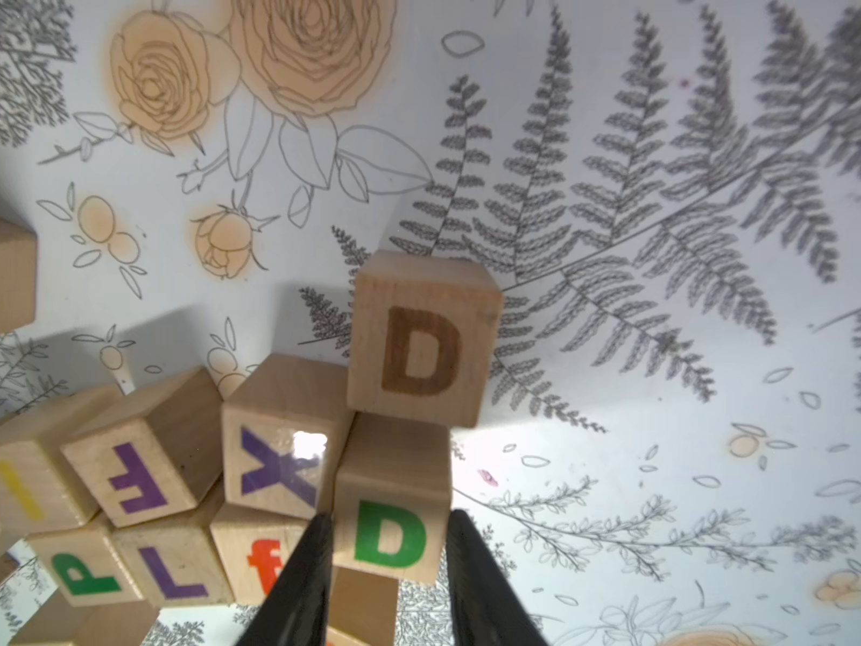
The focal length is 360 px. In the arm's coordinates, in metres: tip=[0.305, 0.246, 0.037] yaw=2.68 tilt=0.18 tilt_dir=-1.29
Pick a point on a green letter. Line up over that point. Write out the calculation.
Green letter: pixel (374, 512)
Going straight down, the gripper lands at: (386, 531)
Error right in the picture: about -0.003 m
Error up in the picture: about 0.008 m
Picture right, in the arm's axes = (cos(yaw), sin(yaw)) = (cos(2.68), sin(2.68)) = (-0.895, 0.445)
Picture up, in the arm's axes = (-sin(yaw), cos(yaw)) = (-0.445, -0.895)
Move = error right * picture right + error up * picture up = -0.003 * (-0.895, 0.445) + 0.008 * (-0.445, -0.895) = (-0.001, -0.008) m
New position = tip + move = (0.305, 0.246) + (-0.001, -0.008) = (0.304, 0.238) m
Distance to move = sqrt((-0.001)^2 + (-0.008)^2) = 0.008 m
Lined up already (within 0.02 m)? 0.008 < 0.02, so yes
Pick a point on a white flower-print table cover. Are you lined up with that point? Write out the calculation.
White flower-print table cover: pixel (646, 153)
Going straight down, the gripper lands at: (386, 531)
Error right in the picture: about 0.058 m
Error up in the picture: about 0.087 m
Picture right, in the arm's axes = (cos(yaw), sin(yaw)) = (cos(2.68), sin(2.68)) = (-0.895, 0.445)
Picture up, in the arm's axes = (-sin(yaw), cos(yaw)) = (-0.445, -0.895)
Move = error right * picture right + error up * picture up = 0.058 * (-0.895, 0.445) + 0.087 * (-0.445, -0.895) = (-0.091, -0.052) m
New position = tip + move = (0.305, 0.246) + (-0.091, -0.052) = (0.214, 0.194) m
Distance to move = sqrt((-0.091)^2 + (-0.052)^2) = 0.105 m
Lined up (within 0.02 m)? 0.105 >= 0.02, so no
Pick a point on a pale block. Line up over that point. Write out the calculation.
Pale block: pixel (288, 415)
Going straight down, the gripper lands at: (386, 531)
Error right in the picture: about -0.024 m
Error up in the picture: about 0.030 m
Picture right, in the arm's axes = (cos(yaw), sin(yaw)) = (cos(2.68), sin(2.68)) = (-0.895, 0.445)
Picture up, in the arm's axes = (-sin(yaw), cos(yaw)) = (-0.445, -0.895)
Move = error right * picture right + error up * picture up = -0.024 * (-0.895, 0.445) + 0.030 * (-0.445, -0.895) = (0.008, -0.038) m
New position = tip + move = (0.305, 0.246) + (0.008, -0.038) = (0.313, 0.208) m
Distance to move = sqrt(0.008^2 + (-0.038)^2) = 0.039 m
Lined up already (within 0.02 m)? 0.039 >= 0.02, so no
